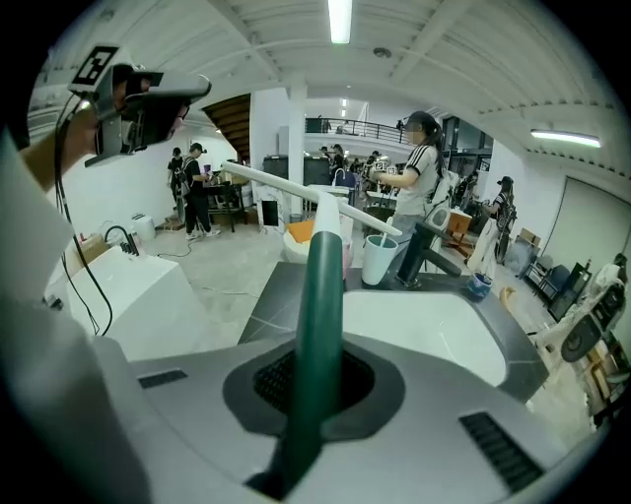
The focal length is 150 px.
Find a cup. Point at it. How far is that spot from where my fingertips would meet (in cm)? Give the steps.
Where the fingertips would meet: pixel (308, 324), depth: about 10.7 cm
Cup: pixel (378, 258), depth: about 34.5 cm
Ahead = object depth - fingertip depth = 34.5 - 10.7 = 23.8 cm
Right of the fingertips: about 15.3 cm
Down from the fingertips: about -4.5 cm
Straight-line distance = sqrt(ahead^2 + right^2 + down^2) = sqrt(23.8^2 + 15.3^2 + (-4.5)^2) = 28.6 cm
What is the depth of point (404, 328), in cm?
29.1
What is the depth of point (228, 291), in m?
1.407
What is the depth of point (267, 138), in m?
2.748
